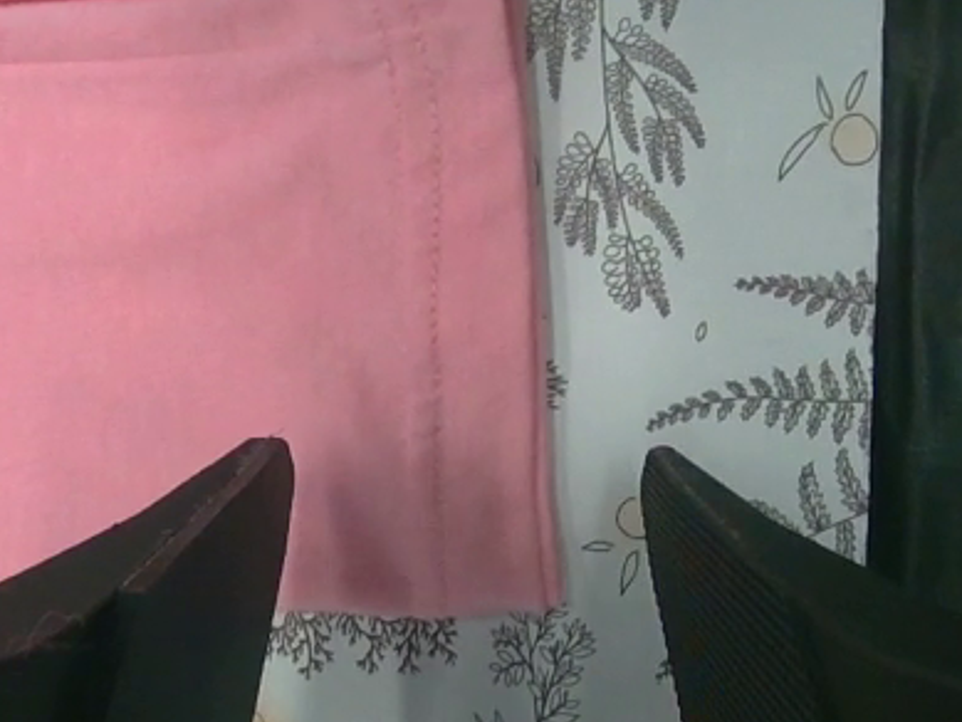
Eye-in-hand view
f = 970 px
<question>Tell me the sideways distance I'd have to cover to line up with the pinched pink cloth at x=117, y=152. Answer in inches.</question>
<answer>left by 2.5 in</answer>
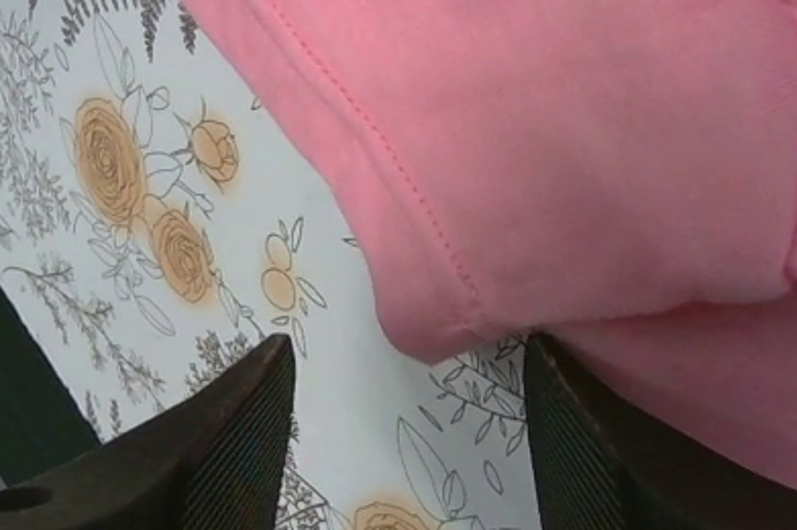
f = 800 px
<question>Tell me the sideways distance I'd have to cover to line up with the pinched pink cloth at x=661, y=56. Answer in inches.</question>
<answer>right by 1.3 in</answer>
